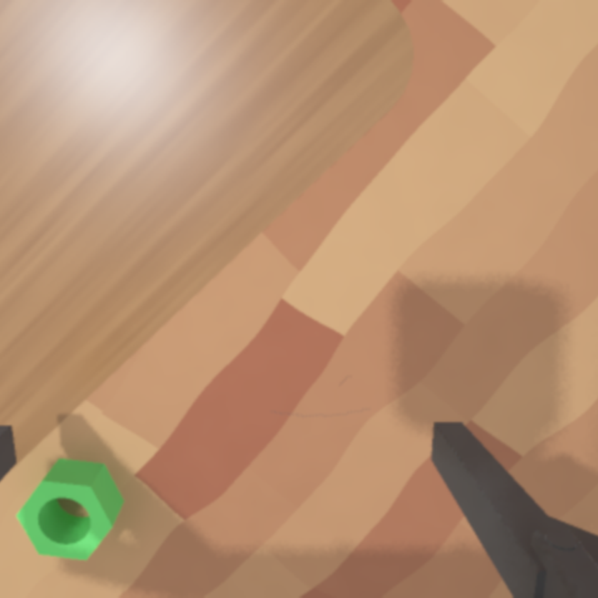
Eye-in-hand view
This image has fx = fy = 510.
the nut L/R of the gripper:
left
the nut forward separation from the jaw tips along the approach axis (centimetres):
2.2
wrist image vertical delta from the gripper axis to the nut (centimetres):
4.1 down
